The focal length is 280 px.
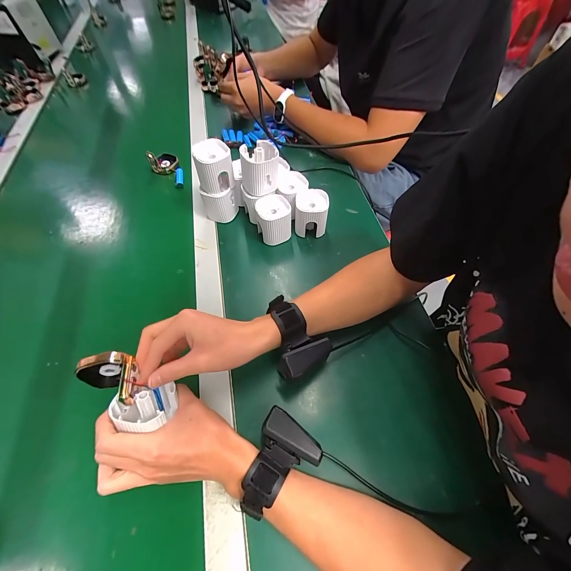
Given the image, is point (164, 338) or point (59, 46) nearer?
point (164, 338)

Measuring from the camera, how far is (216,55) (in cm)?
88.4

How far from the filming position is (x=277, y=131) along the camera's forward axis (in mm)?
671

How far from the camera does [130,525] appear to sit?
296 mm

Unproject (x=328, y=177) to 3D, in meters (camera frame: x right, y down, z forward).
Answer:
(0.090, -0.227, 0.587)

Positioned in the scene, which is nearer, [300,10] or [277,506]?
[277,506]

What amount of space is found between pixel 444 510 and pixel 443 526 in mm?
14

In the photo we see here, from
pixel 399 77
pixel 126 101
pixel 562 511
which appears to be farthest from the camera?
pixel 126 101

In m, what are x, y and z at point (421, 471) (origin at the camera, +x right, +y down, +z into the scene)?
(0.155, 0.213, 0.319)

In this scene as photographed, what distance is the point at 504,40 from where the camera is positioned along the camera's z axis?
0.550m

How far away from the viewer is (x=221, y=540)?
28.2 cm

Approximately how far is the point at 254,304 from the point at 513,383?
32.0 cm

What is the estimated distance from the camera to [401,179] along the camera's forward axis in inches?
28.32

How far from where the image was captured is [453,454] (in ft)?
1.057

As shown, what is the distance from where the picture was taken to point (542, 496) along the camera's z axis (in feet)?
0.642

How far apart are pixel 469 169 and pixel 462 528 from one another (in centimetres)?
34.2

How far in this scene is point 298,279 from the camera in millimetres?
459

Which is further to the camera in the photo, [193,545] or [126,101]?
[126,101]

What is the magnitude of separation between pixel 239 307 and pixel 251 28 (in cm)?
136.2

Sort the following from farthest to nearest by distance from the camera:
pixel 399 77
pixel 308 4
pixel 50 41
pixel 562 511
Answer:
1. pixel 308 4
2. pixel 50 41
3. pixel 399 77
4. pixel 562 511

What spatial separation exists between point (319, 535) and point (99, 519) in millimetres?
243

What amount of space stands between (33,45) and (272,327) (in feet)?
4.510

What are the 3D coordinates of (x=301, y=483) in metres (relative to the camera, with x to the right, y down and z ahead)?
(0.016, 0.195, 0.275)
